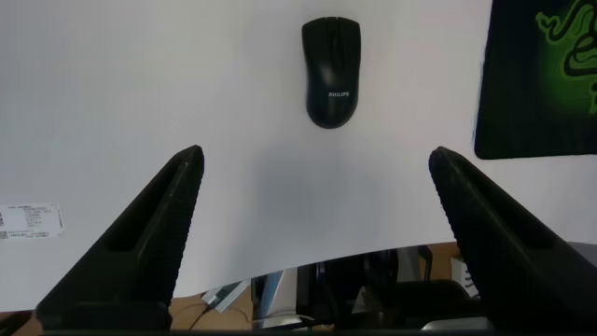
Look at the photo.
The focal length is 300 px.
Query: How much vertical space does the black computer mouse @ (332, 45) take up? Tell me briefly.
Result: It stands 1.4 in high.
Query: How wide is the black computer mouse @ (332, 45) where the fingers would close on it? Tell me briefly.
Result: I'd estimate 1.9 in.
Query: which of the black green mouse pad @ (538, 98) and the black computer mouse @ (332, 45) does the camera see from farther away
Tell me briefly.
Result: It's the black green mouse pad.
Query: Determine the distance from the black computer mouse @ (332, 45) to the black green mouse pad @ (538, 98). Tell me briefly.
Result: They're about 10.9 in apart.
